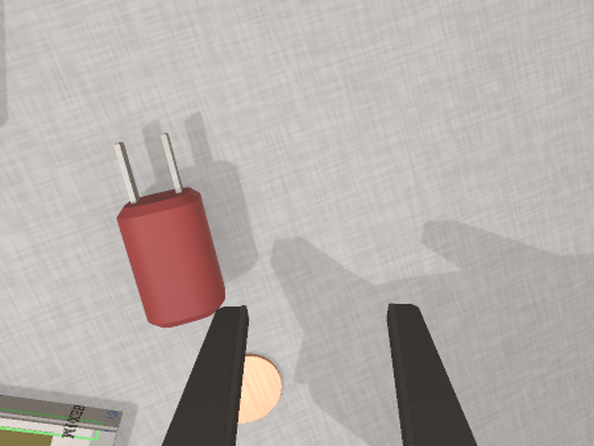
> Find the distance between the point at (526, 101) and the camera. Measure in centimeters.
about 16.7cm
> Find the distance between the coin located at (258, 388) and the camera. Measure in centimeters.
about 17.2cm
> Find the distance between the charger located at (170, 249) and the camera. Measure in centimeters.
about 13.4cm
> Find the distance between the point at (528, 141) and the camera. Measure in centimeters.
about 17.0cm
